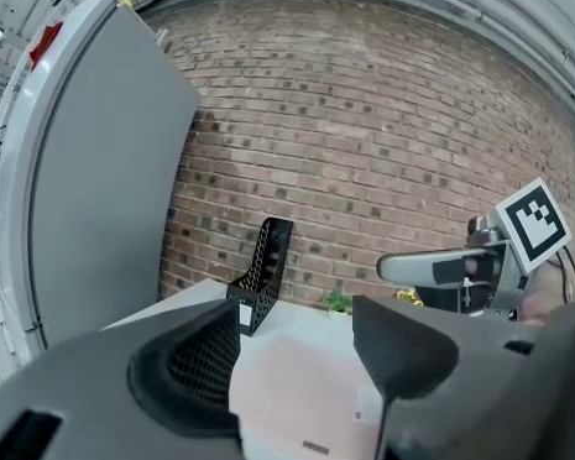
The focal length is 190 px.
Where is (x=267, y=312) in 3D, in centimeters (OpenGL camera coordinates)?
(-6.4, -26.4, -57.9)

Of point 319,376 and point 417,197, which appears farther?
point 417,197

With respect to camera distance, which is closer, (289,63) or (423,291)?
(423,291)

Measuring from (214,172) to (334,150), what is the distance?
486 mm

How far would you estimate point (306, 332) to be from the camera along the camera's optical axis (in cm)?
52.4

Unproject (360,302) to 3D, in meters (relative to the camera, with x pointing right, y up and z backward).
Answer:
(0.038, -0.039, -0.093)

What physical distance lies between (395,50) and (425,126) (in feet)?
1.439

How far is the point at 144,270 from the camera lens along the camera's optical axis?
0.608 m

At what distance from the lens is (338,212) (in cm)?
66.2

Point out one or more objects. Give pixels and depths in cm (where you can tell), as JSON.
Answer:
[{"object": "file holder", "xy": [262, 266], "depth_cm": 69.3}, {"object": "folder", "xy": [298, 395]}]

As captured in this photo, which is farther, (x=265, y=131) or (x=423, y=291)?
(x=265, y=131)

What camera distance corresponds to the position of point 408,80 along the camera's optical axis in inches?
22.85

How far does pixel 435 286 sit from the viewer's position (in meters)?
0.133

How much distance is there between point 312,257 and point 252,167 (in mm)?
412

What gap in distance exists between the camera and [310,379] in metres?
0.351

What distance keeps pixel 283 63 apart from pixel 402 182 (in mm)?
730

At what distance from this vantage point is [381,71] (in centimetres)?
59.3

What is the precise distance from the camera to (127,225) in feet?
1.640
